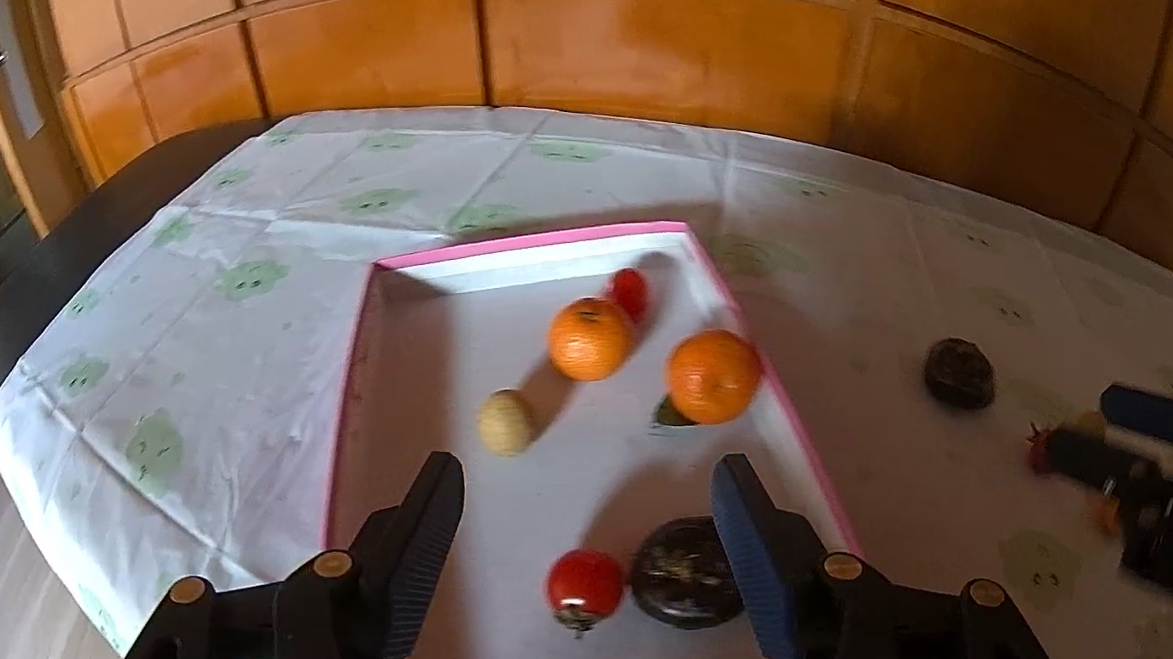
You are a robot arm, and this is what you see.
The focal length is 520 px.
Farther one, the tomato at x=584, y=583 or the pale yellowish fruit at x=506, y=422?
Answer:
The pale yellowish fruit is further.
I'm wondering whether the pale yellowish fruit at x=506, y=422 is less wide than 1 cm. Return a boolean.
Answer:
false
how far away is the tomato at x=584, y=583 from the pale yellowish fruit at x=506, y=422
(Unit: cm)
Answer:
About 7.6 cm, straight-line.
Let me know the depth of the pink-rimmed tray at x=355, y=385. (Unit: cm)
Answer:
Somewhere near 22.4 cm.
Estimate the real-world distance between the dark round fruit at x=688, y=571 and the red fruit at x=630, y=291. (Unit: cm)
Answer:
Around 15.0 cm.
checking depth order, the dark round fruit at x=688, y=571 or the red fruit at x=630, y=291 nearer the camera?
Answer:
The dark round fruit, it seems.
